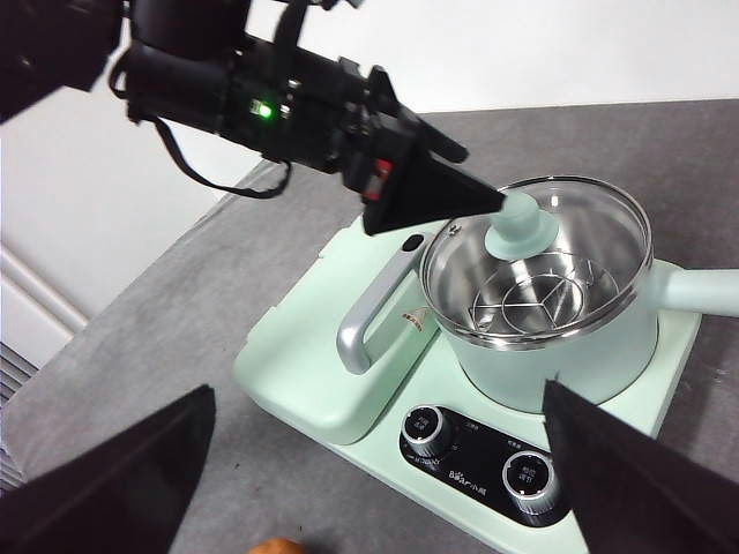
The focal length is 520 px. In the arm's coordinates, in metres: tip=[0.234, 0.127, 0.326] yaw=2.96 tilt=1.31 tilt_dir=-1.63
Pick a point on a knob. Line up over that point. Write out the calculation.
Knob: pixel (529, 479)
Where the gripper would land: below the image
Error right in the image ≈ 0.002 m
Error up in the image ≈ 0.104 m
Image right, in the arm's axes = (cos(yaw), sin(yaw)) = (cos(2.96), sin(2.96)) = (-0.984, 0.181)
Image up, in the arm's axes = (-sin(yaw), cos(yaw)) = (-0.181, -0.984)
Move = error right · image right + error up · image up = 0.002 · (-0.984, 0.181) + 0.104 · (-0.181, -0.984) = (-0.021, -0.102) m
Goal = tip + move = (0.234, 0.127) + (-0.021, -0.102) = (0.213, 0.025) m
Length of the move = √((-0.021)² + (-0.102)²) = 0.104 m
Already lined up (within 0.02 m)? 0.104 ≥ 0.02, so no
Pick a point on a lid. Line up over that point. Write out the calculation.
Lid: pixel (555, 283)
Where the gripper would land: below the image
Error right in the image ≈ 0.061 m
Error up in the image ≈ 0.232 m
Image right, in the arm's axes = (cos(yaw), sin(yaw)) = (cos(2.96), sin(2.96)) = (-0.984, 0.181)
Image up, in the arm's axes = (-sin(yaw), cos(yaw)) = (-0.181, -0.984)
Move = error right · image right + error up · image up = 0.061 · (-0.984, 0.181) + 0.232 · (-0.181, -0.984) = (-0.102, -0.217) m
Goal = tip + move = (0.234, 0.127) + (-0.102, -0.217) = (0.132, -0.090) m
Length of the move = √((-0.102)² + (-0.217)²) = 0.240 m
Already lined up (within 0.02 m)? 0.240 ≥ 0.02, so no
